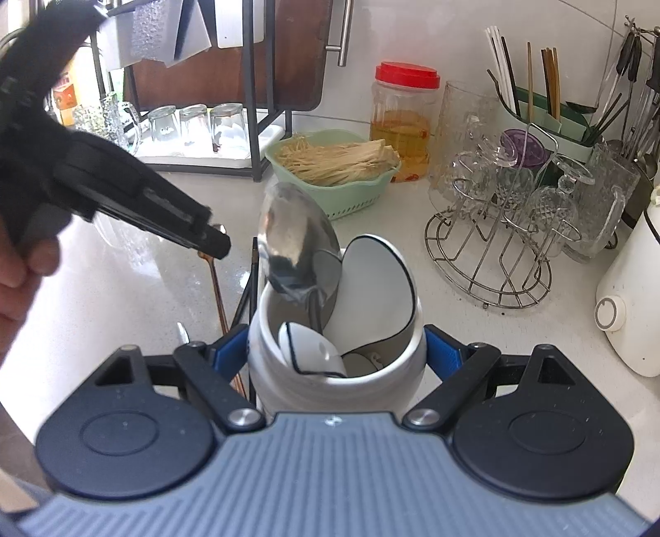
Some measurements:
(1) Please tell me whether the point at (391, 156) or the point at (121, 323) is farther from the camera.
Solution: the point at (391, 156)
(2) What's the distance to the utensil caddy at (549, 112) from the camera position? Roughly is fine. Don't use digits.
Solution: thirty-two centimetres
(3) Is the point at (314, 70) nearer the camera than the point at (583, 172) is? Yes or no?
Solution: no
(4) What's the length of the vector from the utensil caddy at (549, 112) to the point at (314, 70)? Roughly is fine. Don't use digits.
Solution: thirty-five centimetres
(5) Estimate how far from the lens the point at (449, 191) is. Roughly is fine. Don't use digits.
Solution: forty-two centimetres
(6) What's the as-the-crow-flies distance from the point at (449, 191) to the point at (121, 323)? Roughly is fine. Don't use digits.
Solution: forty-five centimetres
